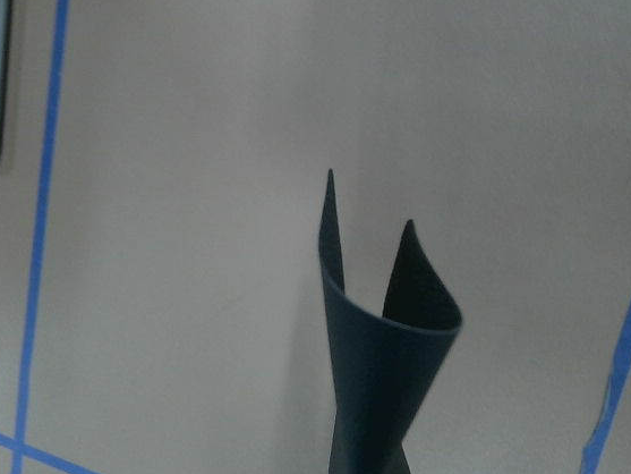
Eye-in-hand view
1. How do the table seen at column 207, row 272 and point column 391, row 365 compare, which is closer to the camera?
Point column 391, row 365.
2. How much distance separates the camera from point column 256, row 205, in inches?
13.4 inches.
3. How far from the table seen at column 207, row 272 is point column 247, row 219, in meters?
0.047 meters.
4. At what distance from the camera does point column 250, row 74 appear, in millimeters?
331 millimeters.
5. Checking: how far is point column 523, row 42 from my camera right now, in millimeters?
288 millimeters.
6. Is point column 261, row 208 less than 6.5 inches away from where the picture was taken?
No.
